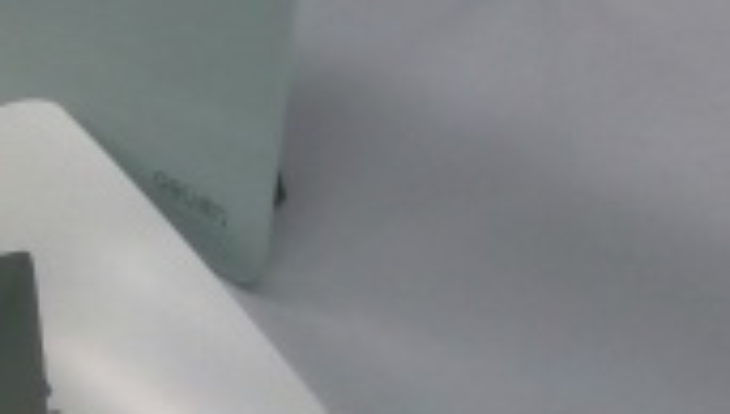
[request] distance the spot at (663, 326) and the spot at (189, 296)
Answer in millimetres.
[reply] 92 millimetres
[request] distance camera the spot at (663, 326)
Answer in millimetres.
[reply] 183 millimetres
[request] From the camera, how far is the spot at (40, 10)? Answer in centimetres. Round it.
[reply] 21 centimetres
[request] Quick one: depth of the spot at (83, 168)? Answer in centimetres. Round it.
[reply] 19 centimetres
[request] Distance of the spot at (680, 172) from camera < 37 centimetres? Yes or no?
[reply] yes
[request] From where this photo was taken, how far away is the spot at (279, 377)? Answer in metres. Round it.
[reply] 0.16 metres
